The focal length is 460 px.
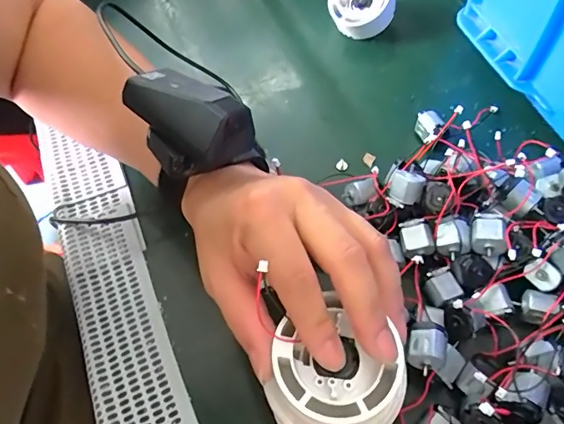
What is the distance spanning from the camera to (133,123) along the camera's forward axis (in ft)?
0.948

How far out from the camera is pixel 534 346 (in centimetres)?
25.4

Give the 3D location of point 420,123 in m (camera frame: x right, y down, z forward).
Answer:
(0.103, -0.067, 0.347)

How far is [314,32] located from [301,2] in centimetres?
4.8

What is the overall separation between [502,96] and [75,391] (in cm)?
36.8

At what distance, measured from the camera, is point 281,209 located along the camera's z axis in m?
0.197

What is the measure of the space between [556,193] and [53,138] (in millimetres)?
360

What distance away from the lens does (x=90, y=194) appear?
0.345 metres

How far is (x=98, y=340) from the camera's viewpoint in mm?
285

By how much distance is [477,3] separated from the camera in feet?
1.239

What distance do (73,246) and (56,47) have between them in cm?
13.3

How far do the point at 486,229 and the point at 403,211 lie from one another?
0.049 meters

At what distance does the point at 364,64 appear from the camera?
0.407 meters

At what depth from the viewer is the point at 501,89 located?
0.353 metres

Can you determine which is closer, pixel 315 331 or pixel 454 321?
pixel 315 331

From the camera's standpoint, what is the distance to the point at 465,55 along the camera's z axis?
37.9 centimetres

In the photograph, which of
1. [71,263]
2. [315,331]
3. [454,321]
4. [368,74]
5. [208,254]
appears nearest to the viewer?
[315,331]

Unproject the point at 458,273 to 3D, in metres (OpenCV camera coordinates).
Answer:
(0.106, 0.037, 0.279)

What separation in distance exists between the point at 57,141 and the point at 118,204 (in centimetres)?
7.6

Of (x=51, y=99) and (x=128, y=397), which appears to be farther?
(x=51, y=99)

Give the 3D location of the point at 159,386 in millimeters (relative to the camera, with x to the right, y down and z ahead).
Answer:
(-71, 102, 270)

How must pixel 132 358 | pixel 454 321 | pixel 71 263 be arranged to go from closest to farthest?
pixel 454 321 < pixel 132 358 < pixel 71 263

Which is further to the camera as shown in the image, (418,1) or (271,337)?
(418,1)
